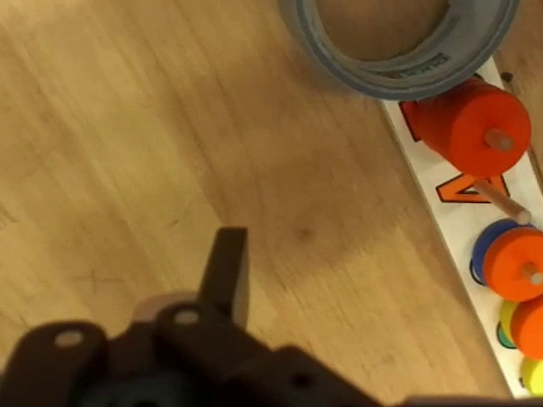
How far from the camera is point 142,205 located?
0.30 m

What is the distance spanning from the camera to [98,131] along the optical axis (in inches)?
11.14

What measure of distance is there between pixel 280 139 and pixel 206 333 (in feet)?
0.63

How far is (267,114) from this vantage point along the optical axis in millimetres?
291

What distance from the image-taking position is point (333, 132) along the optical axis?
29.9 cm

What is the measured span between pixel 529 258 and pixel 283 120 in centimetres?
13.2

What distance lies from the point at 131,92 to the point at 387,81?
107 mm

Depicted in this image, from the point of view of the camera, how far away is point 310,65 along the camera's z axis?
0.28m

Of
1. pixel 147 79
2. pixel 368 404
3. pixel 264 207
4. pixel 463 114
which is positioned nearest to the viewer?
pixel 368 404

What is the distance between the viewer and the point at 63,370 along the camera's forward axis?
0.10 m

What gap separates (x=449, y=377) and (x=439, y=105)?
0.556 ft

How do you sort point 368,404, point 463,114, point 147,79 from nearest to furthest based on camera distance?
point 368,404 → point 463,114 → point 147,79

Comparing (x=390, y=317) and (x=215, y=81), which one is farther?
(x=390, y=317)

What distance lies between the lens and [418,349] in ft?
1.16

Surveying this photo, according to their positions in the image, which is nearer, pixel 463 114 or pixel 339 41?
pixel 463 114

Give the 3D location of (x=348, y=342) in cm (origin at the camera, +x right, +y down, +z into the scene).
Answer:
(4.0, 7.2, 34.4)

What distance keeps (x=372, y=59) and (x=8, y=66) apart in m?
0.15

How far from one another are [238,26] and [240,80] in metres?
0.02

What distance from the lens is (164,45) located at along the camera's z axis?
0.27m

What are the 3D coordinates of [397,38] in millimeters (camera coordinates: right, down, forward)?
(56, -73, 285)

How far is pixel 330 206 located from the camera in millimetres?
313

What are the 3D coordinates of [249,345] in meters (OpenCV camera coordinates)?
(-0.003, 0.023, 0.109)

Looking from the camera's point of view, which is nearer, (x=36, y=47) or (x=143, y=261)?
(x=36, y=47)
